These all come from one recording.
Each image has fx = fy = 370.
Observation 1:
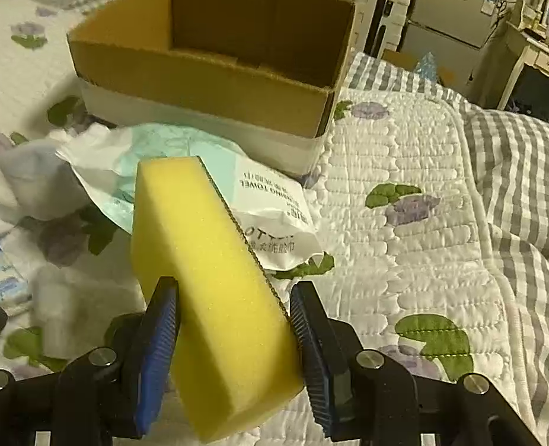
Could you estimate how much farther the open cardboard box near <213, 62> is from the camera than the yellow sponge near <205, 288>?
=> 0.12m
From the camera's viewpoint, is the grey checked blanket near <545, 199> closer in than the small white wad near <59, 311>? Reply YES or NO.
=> NO
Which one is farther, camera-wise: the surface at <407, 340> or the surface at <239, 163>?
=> The surface at <239, 163>
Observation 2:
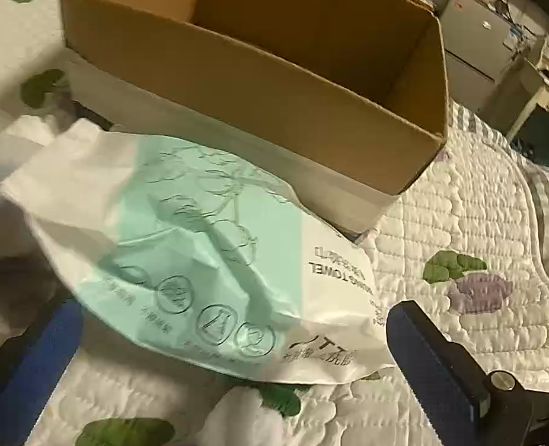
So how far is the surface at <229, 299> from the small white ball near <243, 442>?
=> 0.06m
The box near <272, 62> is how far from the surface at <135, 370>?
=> 0.15m
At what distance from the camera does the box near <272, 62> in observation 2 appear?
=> 0.15m
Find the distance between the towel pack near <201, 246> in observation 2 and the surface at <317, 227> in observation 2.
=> 0.05m
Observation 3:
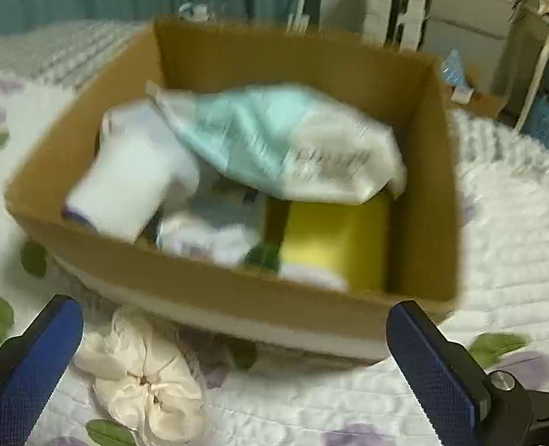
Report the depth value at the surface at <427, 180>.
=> 0.21m
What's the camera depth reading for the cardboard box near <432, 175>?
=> 0.20m
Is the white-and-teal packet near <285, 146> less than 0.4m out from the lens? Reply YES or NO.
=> YES
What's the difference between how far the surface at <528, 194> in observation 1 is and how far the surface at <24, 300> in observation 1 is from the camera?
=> 0.07m
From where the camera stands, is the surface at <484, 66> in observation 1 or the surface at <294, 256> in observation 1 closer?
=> The surface at <294, 256> in observation 1
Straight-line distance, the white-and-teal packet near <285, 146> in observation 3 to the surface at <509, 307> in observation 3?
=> 0.19m
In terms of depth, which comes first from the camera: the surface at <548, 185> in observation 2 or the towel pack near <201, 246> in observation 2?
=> The towel pack near <201, 246> in observation 2
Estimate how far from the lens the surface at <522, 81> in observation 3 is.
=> 1.50m
